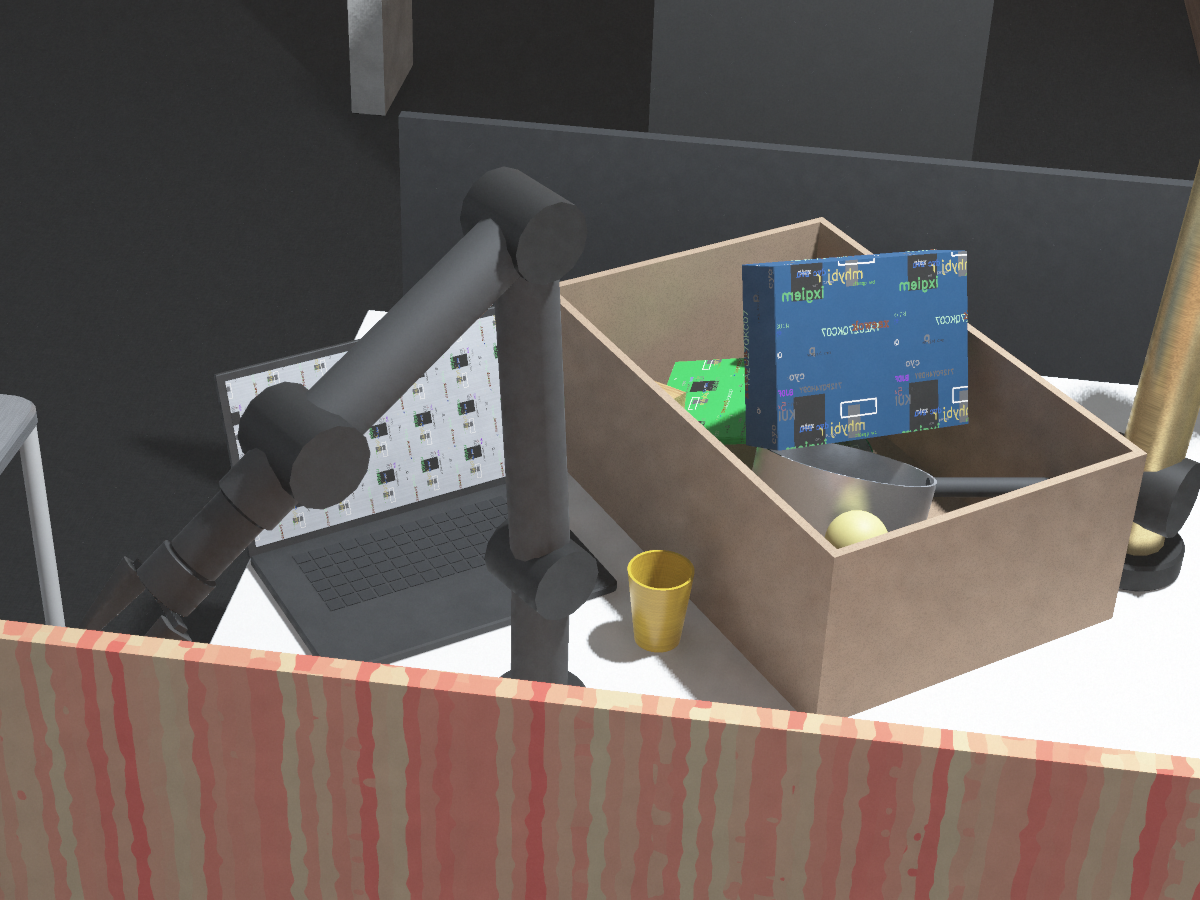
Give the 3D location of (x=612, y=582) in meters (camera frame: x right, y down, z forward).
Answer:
(0.014, 0.147, 2.316)

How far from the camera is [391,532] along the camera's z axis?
238.0 cm

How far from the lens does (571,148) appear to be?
293.0 centimetres

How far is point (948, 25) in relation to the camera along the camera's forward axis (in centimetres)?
335.9

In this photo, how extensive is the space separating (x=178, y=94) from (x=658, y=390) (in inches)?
117.50

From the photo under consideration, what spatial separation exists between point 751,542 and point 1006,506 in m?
0.262

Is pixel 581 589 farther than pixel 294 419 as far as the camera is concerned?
Yes

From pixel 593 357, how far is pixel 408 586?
0.336 meters

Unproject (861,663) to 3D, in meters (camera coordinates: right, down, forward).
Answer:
(0.267, 0.218, 2.122)

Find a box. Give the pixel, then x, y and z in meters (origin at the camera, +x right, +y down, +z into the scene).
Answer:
(854, 347), at (0.276, -0.111, 2.256)

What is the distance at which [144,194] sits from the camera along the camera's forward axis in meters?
4.503

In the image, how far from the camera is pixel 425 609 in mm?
2266

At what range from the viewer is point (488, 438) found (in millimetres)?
2446

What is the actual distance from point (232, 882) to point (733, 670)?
78.8cm

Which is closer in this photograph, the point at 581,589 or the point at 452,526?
the point at 581,589

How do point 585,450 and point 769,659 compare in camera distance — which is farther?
point 585,450

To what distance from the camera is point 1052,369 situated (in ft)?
9.889

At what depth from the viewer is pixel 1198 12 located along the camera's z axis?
5372 millimetres
